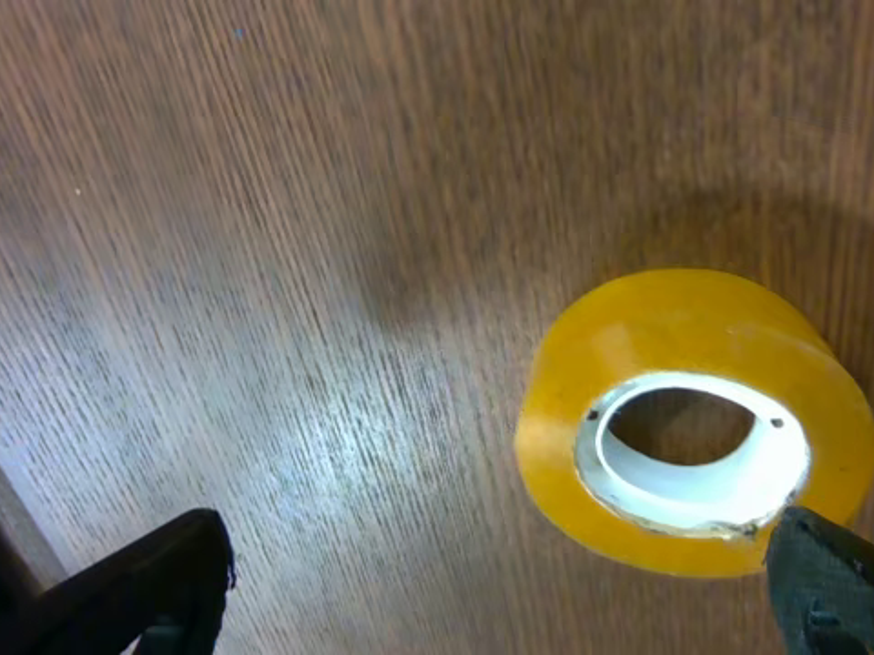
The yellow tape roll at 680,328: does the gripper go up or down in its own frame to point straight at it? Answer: Up.
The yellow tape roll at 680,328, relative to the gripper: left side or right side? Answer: Right.
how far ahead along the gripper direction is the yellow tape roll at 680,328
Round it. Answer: Approx. 1 cm.
